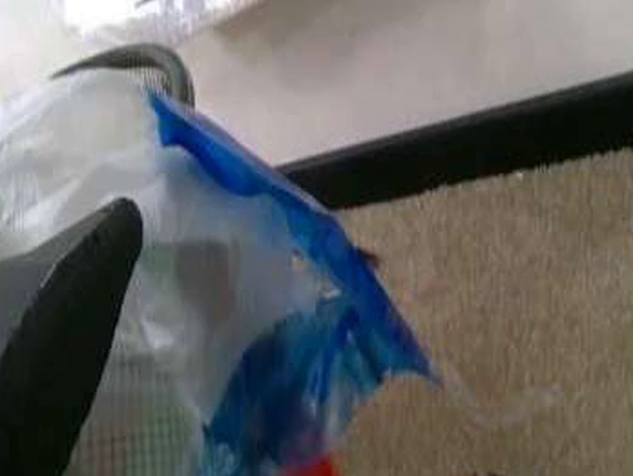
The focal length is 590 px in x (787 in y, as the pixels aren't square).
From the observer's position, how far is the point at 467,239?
19.37 inches

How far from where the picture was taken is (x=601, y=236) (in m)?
0.431

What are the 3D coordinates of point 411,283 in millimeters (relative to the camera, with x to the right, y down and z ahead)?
(79, 28, 496)

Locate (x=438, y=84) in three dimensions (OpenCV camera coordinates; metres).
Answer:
(0.102, -0.096, 0.488)

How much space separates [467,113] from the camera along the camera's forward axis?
1.622ft

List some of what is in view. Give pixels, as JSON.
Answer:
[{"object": "garbage bag", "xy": [210, 296]}]

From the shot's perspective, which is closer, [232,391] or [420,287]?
[232,391]

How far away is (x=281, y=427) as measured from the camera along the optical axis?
0.698ft

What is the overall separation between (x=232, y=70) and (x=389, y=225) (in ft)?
0.590

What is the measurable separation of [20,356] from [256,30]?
45.5 cm

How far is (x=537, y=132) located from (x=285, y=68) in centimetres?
21.8

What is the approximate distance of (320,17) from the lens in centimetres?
48.6

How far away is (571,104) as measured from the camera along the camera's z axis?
17.90 inches

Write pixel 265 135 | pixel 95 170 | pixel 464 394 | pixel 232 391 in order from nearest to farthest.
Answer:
pixel 95 170
pixel 232 391
pixel 464 394
pixel 265 135

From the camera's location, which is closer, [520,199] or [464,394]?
[464,394]

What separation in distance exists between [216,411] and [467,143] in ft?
1.199

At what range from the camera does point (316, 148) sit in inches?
22.23

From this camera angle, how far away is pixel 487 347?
429 mm
